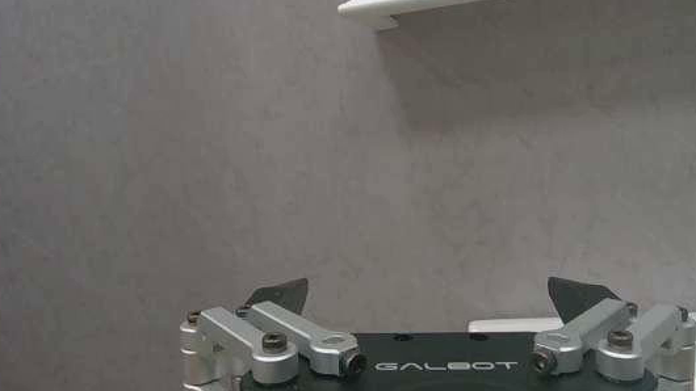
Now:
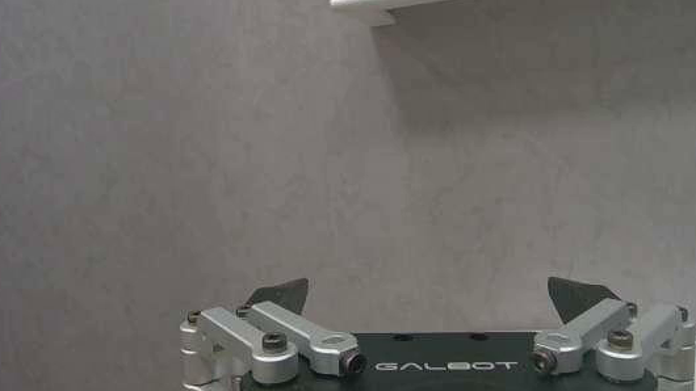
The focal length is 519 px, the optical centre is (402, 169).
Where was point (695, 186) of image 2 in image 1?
[682, 181]
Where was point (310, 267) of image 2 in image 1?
[317, 260]
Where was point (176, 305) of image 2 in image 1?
[189, 296]
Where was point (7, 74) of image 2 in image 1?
[25, 76]
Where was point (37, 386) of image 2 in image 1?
[53, 376]
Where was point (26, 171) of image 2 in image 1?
[44, 169]
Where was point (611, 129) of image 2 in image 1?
[602, 127]
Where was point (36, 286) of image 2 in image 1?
[52, 280]
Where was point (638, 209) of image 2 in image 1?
[629, 202]
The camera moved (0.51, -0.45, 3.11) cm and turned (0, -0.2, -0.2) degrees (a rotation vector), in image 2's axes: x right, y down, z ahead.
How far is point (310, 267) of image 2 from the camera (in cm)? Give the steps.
Same point in image 1: (317, 260)
Lens distortion: small
With the camera's turn undone = (317, 260) rotated by (0, 0.2, 0.2) degrees = (319, 260)
Shift in x = 319 - 310 = 9 px, too small to triangulate
Estimated depth ≈ 64.2 cm
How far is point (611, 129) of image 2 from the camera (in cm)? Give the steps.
Same point in image 1: (602, 127)
Lens distortion: small
With the camera's turn undone = (602, 127) rotated by (0, 0.2, 0.2) degrees = (604, 128)
Shift in x = 604 - 611 = -7 px, too small to triangulate
Estimated depth ≈ 54.3 cm
